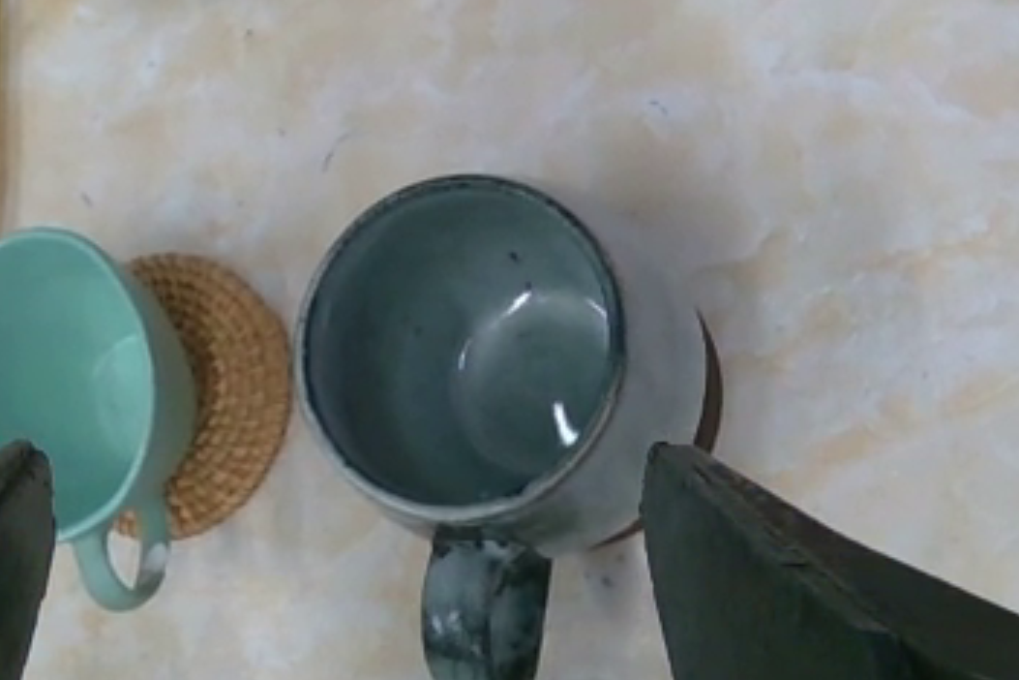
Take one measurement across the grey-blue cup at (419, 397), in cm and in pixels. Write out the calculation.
True size ~ 9.3 cm
Endpoints: (300, 324), (626, 526)
Apparent size = sqrt((626 - 300)**2 + (526 - 324)**2) = 384 px
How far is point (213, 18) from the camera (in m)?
0.418
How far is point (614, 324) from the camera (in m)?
0.243
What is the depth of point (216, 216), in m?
0.402
